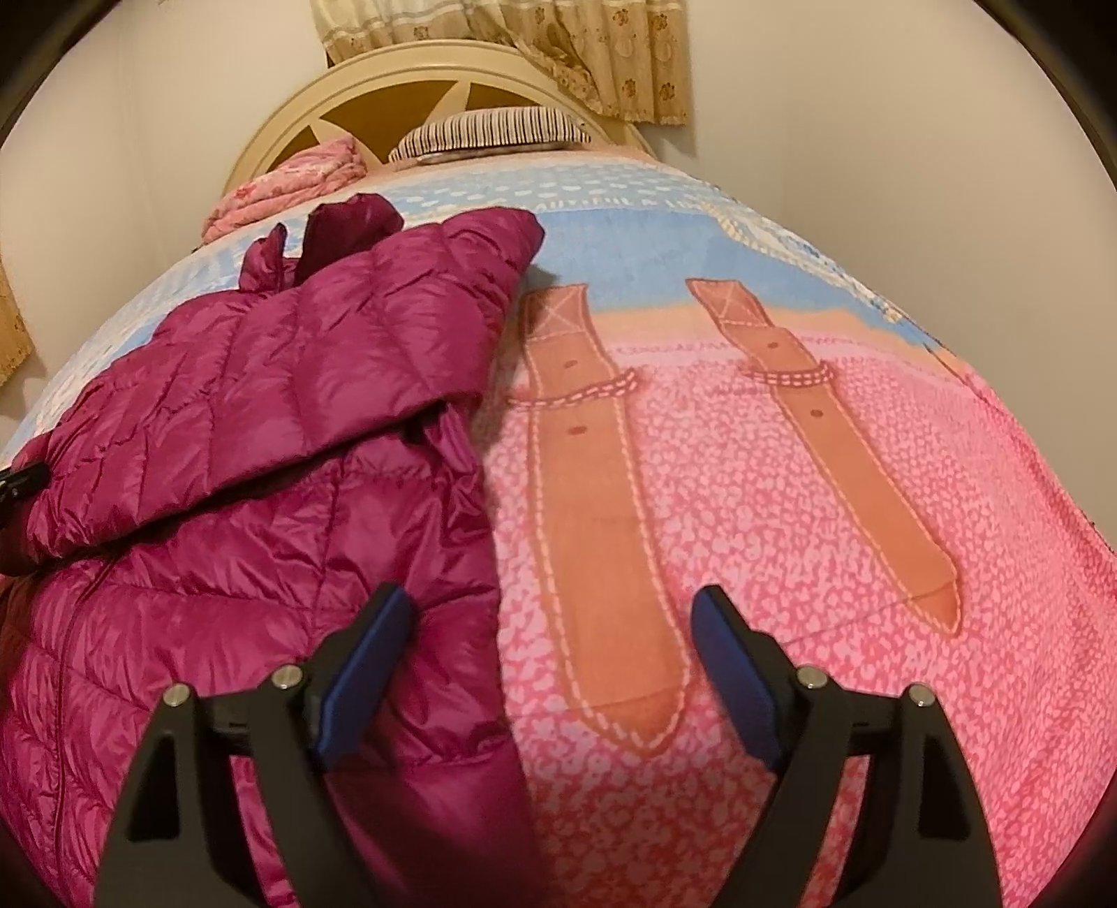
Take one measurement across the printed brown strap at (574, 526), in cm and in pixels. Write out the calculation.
True span ≈ 3.7 cm
Edge pixels: (535, 534), (645, 514)
Apparent span = √((645 − 535)² + (534 − 514)²) = 112 px
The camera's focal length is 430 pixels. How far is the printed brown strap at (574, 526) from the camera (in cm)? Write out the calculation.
Depth = focal length × true span / apparent span = 430 × 3.7 / 112 = 14.2 cm
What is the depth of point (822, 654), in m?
0.099
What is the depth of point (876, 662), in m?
0.093
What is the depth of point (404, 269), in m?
0.188
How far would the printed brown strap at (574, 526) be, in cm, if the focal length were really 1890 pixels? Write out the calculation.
Depth = focal length × true span / apparent span = 1890 × 3.7 / 112 = 62.4 cm
